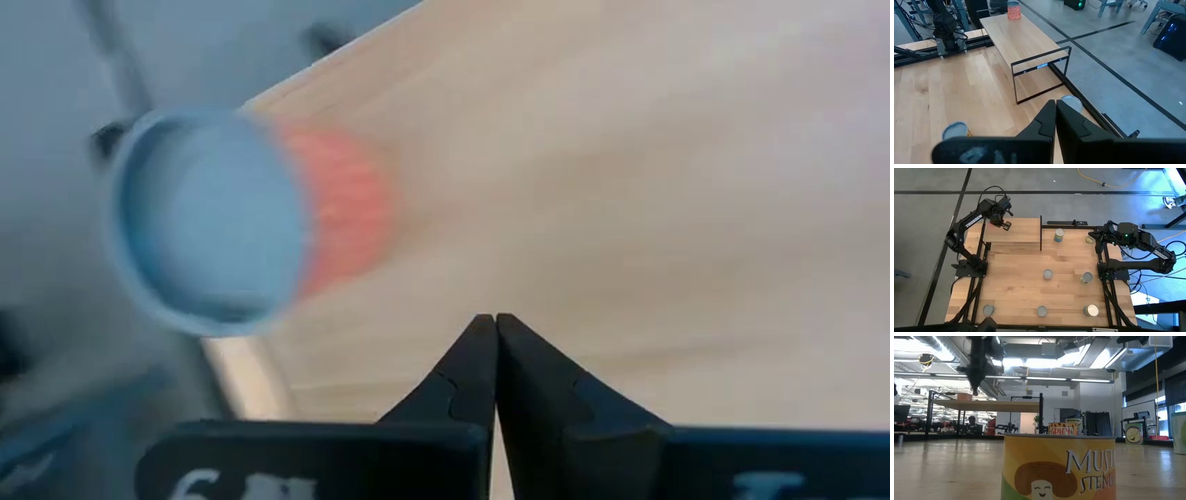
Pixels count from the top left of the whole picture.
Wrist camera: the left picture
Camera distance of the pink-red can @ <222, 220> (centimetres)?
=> About 12.3 centimetres from the camera.
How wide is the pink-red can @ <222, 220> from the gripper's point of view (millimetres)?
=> 58 millimetres wide.
